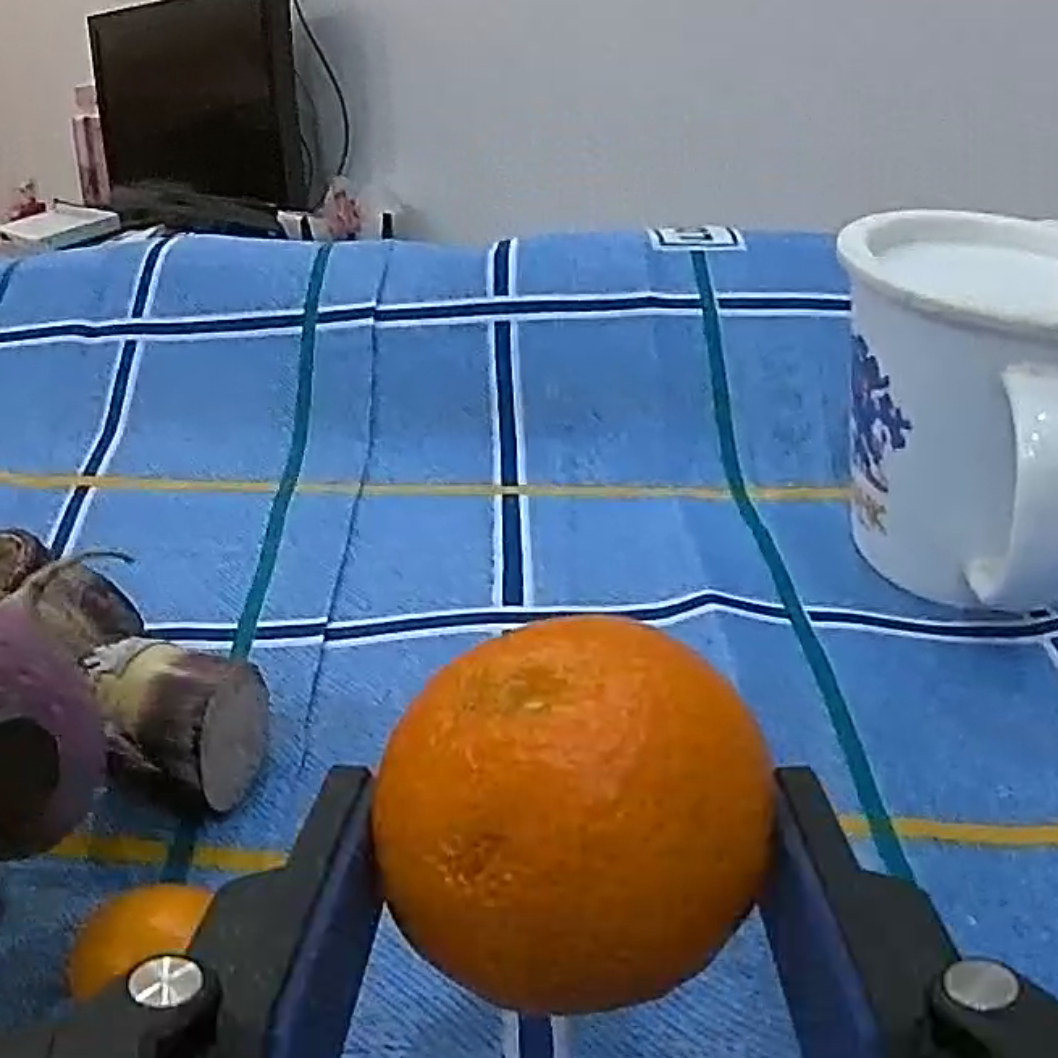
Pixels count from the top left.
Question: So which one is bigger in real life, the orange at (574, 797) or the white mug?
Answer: The white mug.

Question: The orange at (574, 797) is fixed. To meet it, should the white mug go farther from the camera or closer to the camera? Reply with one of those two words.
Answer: Closer.

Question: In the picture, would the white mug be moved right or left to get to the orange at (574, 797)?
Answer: Left.

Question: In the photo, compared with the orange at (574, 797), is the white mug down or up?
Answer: Up.

